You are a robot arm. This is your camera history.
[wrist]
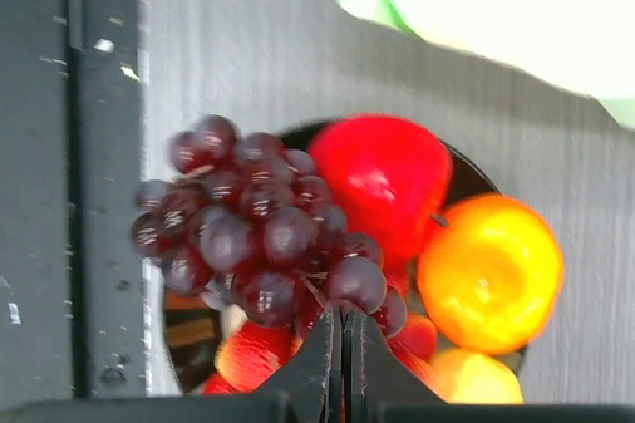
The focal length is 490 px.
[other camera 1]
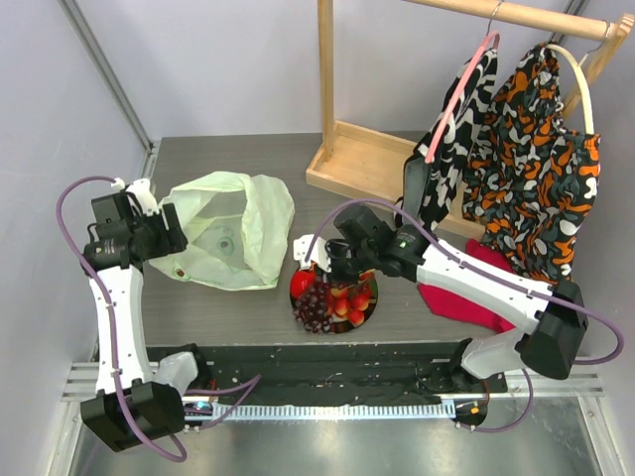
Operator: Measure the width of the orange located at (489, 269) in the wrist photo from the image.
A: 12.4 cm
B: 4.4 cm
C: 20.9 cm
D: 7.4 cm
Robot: D
